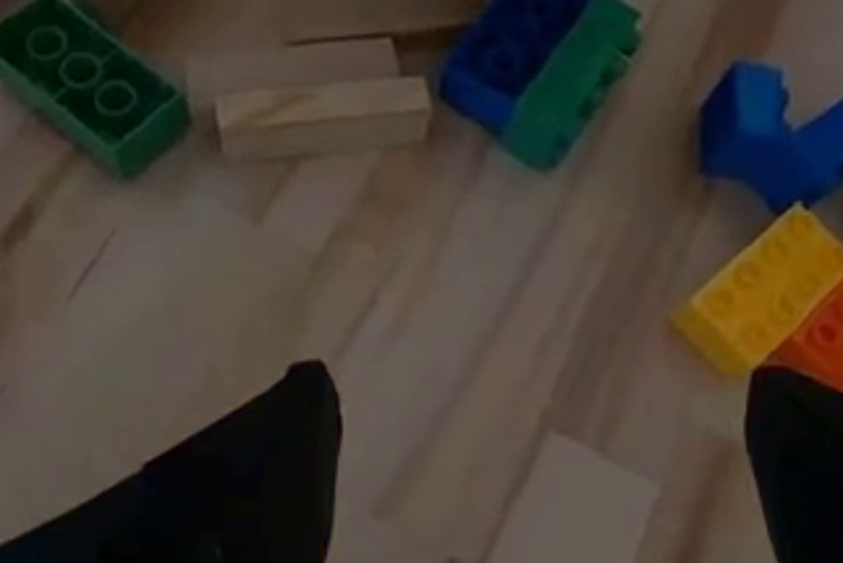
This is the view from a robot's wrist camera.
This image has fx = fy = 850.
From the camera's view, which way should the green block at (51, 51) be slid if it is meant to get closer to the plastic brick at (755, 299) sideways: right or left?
right

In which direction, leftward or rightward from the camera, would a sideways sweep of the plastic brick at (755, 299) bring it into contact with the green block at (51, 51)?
leftward

